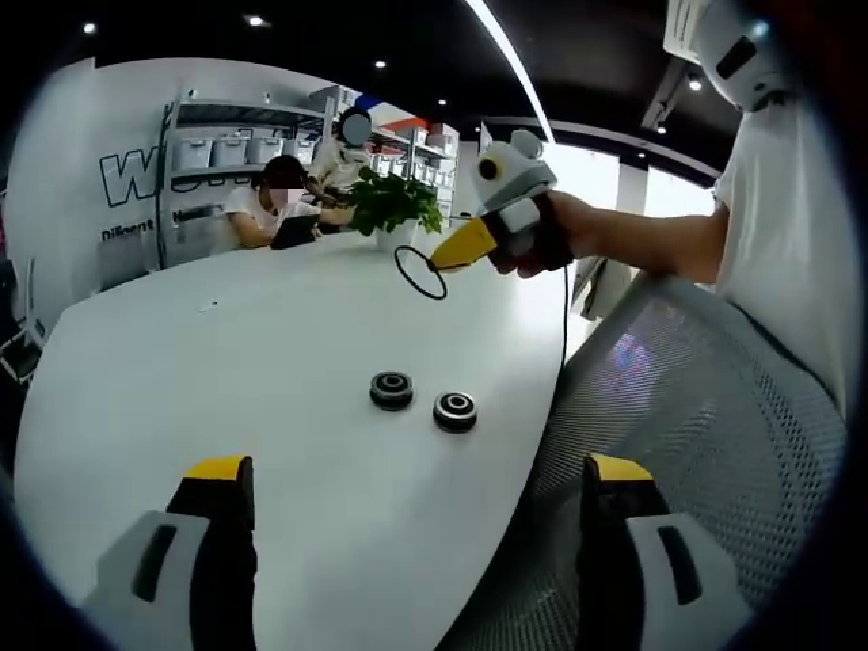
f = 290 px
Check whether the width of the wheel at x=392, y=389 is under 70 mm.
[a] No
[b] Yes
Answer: [b]
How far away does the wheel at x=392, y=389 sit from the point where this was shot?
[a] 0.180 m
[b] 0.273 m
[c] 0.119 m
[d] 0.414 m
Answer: [b]
